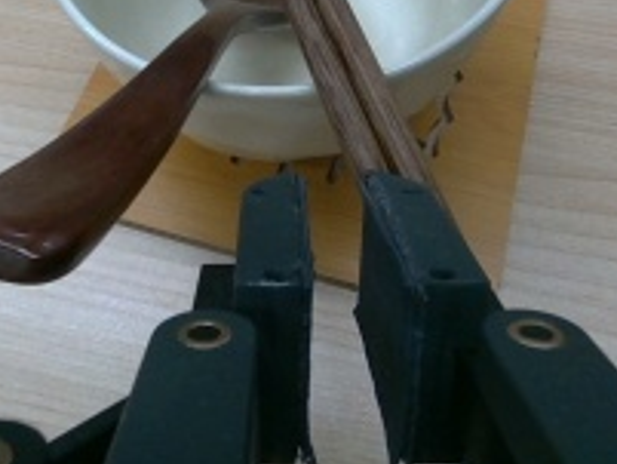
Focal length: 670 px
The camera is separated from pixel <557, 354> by 2.8 in.
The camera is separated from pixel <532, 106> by 8.5 in.
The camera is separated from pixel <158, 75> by 4.8 in.
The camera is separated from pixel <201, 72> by 5.0 in.
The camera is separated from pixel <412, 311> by 3.1 in.
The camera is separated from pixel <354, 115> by 4.6 in.
